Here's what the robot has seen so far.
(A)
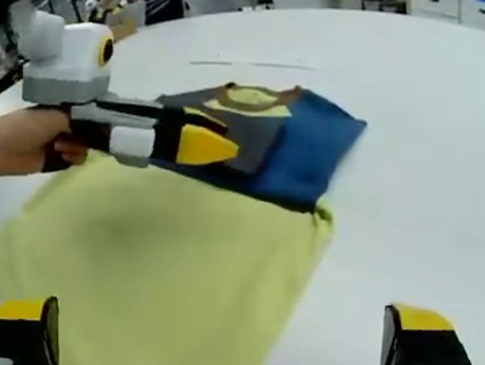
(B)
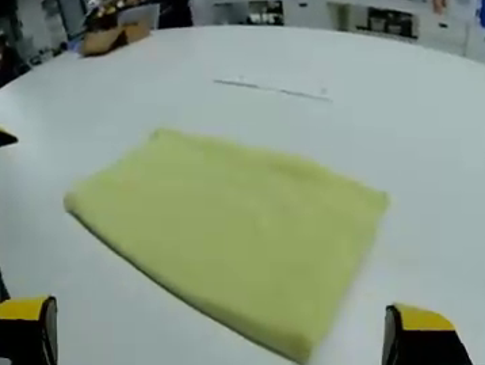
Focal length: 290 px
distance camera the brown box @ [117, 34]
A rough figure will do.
113cm
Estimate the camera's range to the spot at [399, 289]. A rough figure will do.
22cm
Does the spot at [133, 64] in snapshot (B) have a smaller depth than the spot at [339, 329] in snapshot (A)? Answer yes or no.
no
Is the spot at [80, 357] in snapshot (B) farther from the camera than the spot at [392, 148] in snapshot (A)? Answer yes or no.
no
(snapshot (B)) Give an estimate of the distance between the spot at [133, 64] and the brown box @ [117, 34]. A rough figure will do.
43cm
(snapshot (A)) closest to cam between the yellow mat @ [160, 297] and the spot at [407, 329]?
the spot at [407, 329]
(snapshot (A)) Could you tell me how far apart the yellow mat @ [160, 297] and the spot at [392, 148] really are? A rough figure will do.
26cm
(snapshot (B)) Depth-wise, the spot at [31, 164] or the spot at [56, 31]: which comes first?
the spot at [31, 164]
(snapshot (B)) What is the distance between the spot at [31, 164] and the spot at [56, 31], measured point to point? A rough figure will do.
578cm
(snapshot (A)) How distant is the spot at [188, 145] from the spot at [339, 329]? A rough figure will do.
17cm
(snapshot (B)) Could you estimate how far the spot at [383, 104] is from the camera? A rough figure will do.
48cm
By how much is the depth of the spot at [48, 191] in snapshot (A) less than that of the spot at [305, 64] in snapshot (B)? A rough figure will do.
34cm
